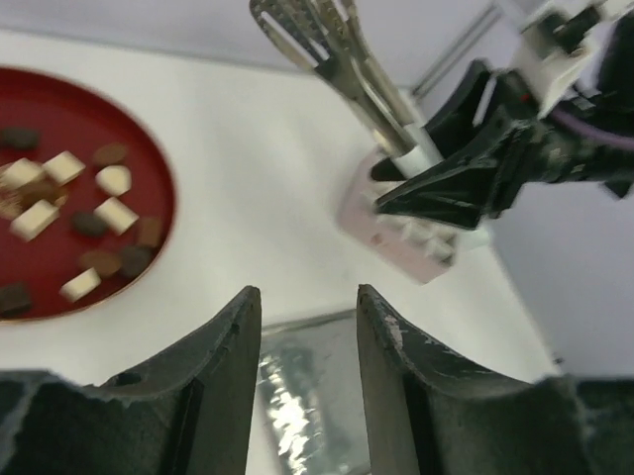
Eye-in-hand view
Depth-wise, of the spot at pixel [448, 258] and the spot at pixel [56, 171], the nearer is the spot at pixel [56, 171].
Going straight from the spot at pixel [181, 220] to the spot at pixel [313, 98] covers 14.6 inches.
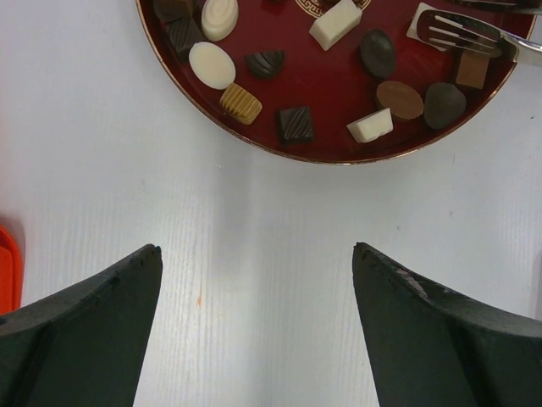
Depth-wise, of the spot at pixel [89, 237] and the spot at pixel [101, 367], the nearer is the spot at pixel [101, 367].
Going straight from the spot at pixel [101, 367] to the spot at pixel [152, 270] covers 1.8 inches.
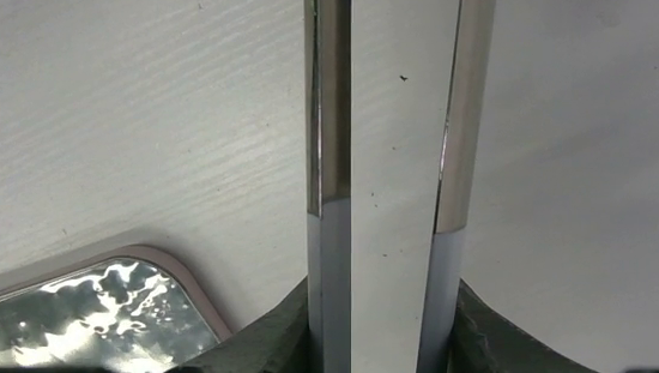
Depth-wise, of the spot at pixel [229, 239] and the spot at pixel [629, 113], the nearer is the spot at pixel [629, 113].
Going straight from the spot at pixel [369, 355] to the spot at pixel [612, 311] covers 3.9 inches.
